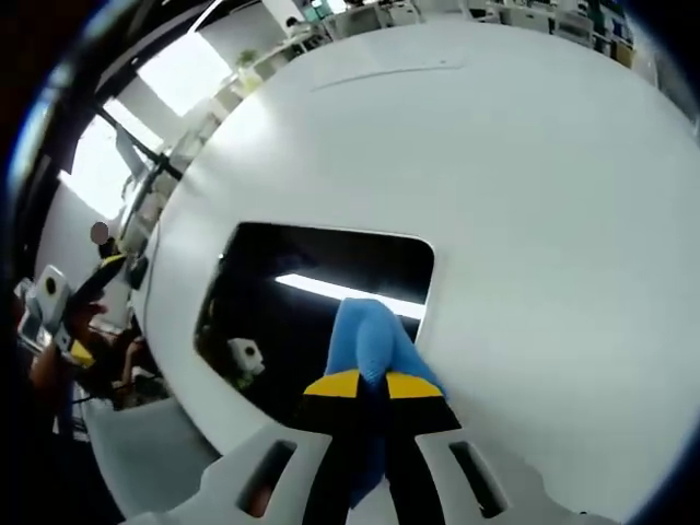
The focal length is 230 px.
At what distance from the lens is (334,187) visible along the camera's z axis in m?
0.210

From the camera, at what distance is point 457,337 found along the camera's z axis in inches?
4.93

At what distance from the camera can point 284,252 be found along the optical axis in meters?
0.195

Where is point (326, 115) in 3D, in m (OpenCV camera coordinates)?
(-0.052, -0.223, 0.283)

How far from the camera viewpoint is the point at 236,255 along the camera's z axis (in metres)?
0.223

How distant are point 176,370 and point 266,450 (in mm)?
290

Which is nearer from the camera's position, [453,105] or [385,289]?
[385,289]

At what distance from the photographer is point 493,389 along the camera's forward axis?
105 mm

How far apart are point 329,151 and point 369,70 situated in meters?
0.258

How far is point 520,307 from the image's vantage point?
0.116m

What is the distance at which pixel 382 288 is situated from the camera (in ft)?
0.490

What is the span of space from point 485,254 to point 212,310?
0.259 m

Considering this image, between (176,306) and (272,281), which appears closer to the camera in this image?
(272,281)

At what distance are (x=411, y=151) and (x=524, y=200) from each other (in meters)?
0.110

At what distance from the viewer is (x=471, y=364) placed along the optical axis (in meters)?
0.116

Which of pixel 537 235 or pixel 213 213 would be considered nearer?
pixel 537 235

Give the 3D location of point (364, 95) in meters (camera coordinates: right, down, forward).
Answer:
(0.004, -0.254, 0.272)

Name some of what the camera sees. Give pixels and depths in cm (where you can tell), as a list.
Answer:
- blue cloth (371,333): 11.8 cm
- mirror (317,301)
